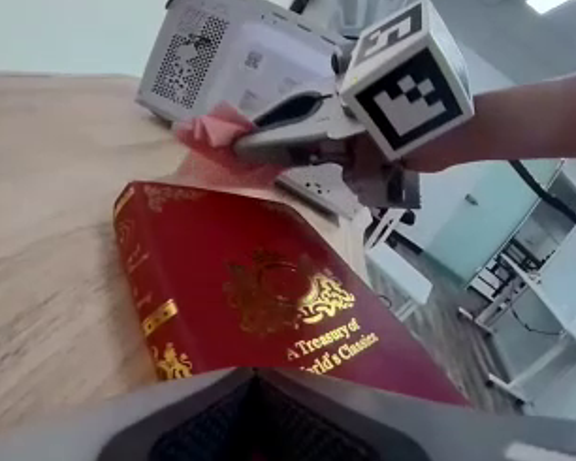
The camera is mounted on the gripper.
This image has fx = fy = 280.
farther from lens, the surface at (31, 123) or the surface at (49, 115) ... The surface at (49, 115)
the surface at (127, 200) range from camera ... 175 mm
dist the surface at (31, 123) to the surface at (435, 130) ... 415 mm
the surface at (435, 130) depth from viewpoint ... 176 mm
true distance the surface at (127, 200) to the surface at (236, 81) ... 292 mm
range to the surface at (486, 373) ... 2126 mm
